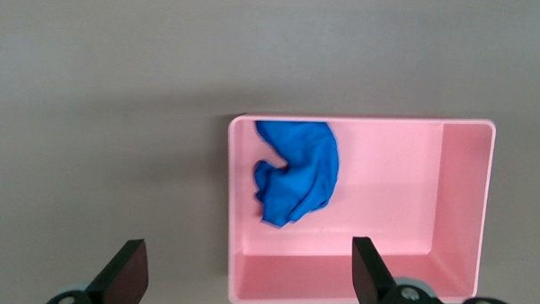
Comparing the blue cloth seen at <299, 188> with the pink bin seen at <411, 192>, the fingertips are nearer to the blue cloth.
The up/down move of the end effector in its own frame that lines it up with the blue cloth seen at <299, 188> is 0.071 m down.
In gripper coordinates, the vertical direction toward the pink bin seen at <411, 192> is down.
